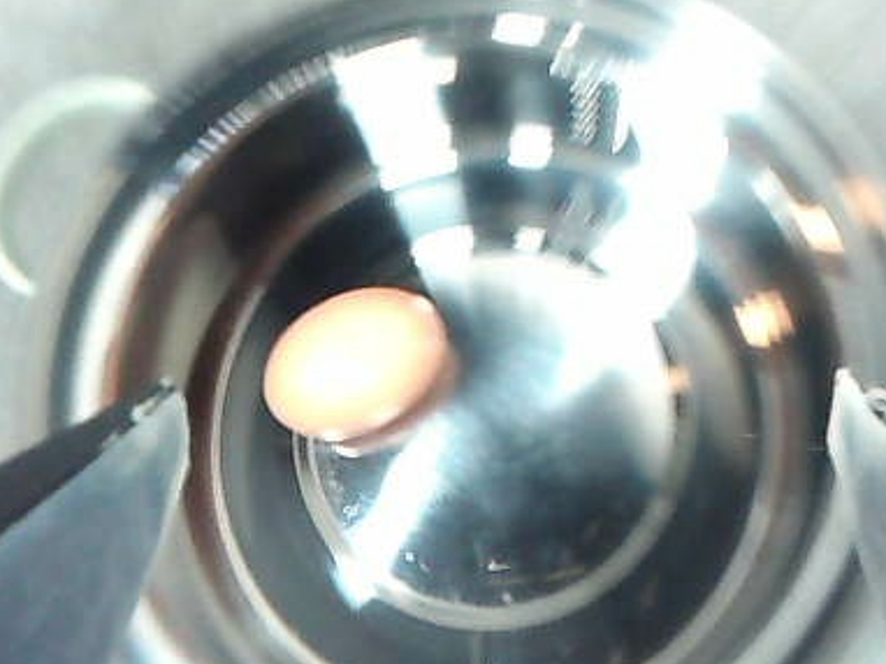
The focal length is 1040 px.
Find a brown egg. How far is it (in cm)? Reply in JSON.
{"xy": [362, 361], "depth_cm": 31.6}
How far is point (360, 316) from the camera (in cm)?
32.3
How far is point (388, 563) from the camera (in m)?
0.347
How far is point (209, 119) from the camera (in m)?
0.297
